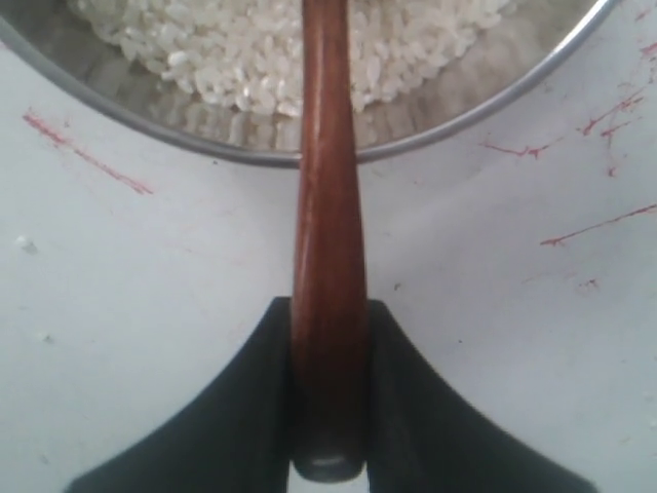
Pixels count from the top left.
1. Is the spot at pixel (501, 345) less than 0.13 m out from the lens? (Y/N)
N
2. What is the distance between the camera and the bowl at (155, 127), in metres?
About 0.095 m
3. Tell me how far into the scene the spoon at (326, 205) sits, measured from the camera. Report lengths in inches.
About 3.9 in
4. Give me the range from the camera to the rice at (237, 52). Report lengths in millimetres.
About 111 mm
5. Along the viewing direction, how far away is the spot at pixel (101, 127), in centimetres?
About 15.5 cm
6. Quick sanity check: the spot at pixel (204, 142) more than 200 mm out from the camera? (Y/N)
N
